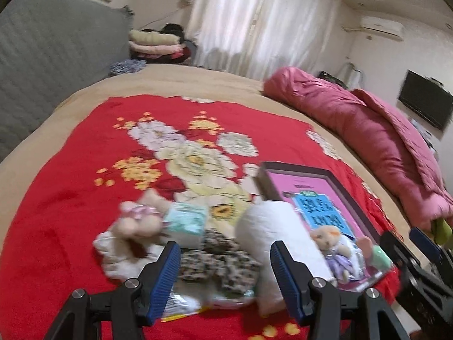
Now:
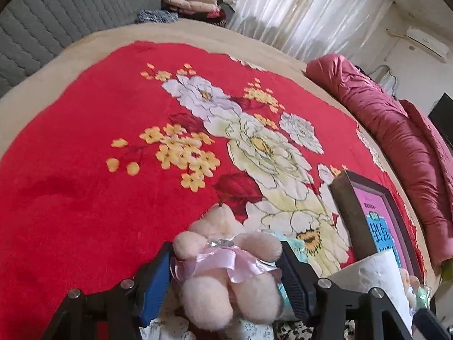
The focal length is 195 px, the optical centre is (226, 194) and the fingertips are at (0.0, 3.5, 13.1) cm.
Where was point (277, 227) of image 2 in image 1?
[195, 204]
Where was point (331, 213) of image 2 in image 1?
[248, 193]
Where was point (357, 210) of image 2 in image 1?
[271, 187]
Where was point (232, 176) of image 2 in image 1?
[168, 180]
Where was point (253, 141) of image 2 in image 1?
[189, 158]
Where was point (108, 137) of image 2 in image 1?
[94, 169]
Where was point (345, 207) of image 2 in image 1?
[265, 188]
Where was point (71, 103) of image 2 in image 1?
[69, 151]
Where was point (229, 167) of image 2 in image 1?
[167, 175]
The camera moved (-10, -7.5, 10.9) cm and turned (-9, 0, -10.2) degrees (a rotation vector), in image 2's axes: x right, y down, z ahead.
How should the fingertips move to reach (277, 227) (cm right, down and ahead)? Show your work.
In image 1: (195, 204)
Lens distortion: small
Without the rotation = (195, 204) rotated by (9, 0, 10.2) degrees = (196, 168)
Shift in x = 196 − 277 = -81 px
Pixels from centre = 196 − 226 = -30 px
Depth = (focal length × move right − pixels from centre × move ahead) ÷ shift = (195 × (-10) − (-30) × 10.9) ÷ (-81) = (-1950 − (-327)) ÷ (-81) = -1623 ÷ (-81) = 20.0 cm
Right of the camera = (x − centre x) × depth ÷ focal length = (277 − 226) × 20.0 ÷ 195 = 5.2 cm
Down from the camera = (y − centre y) × depth ÷ focal length = (227 − 194) × 20.0 ÷ 195 = 3.4 cm
Offset = (right, down, depth) − fingertips = (5.2, 3.4, 20.0) − (0.0, 3.5, 13.1) = (5.2, -0.1, 6.9) cm
Between the fingers? no
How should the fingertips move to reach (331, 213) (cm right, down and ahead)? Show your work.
In image 1: (248, 193)
Lens distortion: too large to triangulate
Depth ≈ 24.1 cm
Right of the camera ≈ 14.5 cm
Down from the camera ≈ 2.5 cm
Offset = (right, down, depth) − fingertips = (14.5, 2.5, 24.1) − (0.0, 3.5, 13.1) = (14.5, -1.0, 11.0) cm
Between the fingers? no
